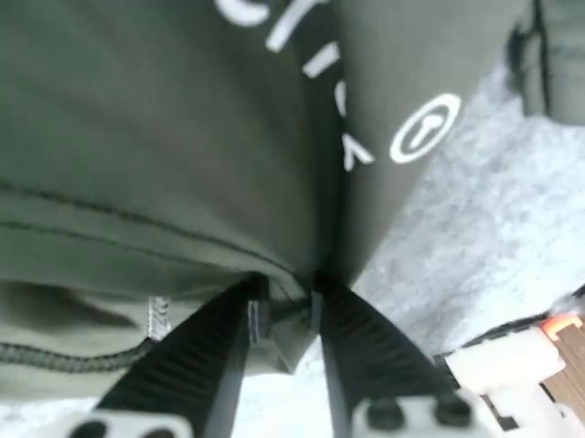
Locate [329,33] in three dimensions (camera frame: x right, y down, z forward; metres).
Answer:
(0.006, -0.032, 0.070)

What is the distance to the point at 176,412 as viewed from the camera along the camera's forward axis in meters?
0.077

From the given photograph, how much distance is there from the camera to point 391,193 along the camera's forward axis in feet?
0.323

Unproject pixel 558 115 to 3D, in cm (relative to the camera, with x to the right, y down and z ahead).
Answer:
(5.7, -2.2, 8.9)

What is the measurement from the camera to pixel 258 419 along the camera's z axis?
0.629ft

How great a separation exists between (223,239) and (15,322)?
0.165ft

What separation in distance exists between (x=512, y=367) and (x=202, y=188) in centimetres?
19.3

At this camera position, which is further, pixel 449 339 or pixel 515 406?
pixel 515 406

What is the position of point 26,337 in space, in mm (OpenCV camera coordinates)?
(-63, 28, 98)

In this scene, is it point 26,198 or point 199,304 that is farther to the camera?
point 199,304

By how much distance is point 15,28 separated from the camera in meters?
0.057

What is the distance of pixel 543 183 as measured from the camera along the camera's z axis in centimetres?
12.8

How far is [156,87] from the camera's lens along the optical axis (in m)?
0.068

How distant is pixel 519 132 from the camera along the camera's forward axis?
0.107m

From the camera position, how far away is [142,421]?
0.072 meters

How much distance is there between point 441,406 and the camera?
0.078 m

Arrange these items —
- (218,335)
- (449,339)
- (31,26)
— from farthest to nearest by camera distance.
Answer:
(449,339) > (218,335) > (31,26)

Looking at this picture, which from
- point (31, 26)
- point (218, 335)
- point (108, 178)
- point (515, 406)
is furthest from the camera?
point (515, 406)

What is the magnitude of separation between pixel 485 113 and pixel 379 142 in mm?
33

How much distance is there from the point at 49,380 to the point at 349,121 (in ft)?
0.336

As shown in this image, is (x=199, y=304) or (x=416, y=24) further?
(x=199, y=304)
